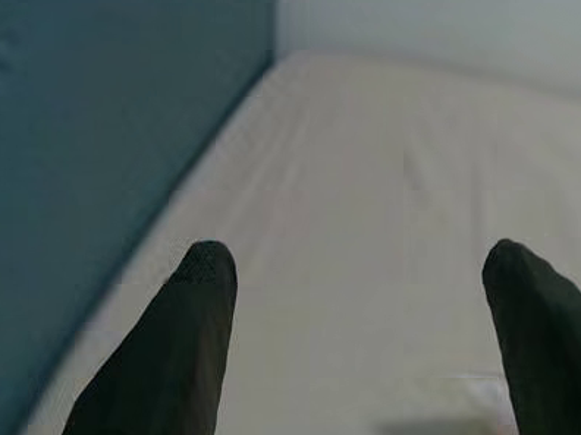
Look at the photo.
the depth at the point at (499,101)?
about 923 millimeters
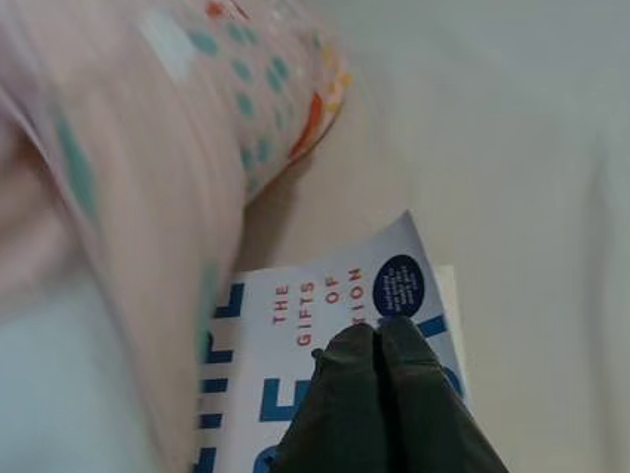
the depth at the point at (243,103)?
about 343 millimeters
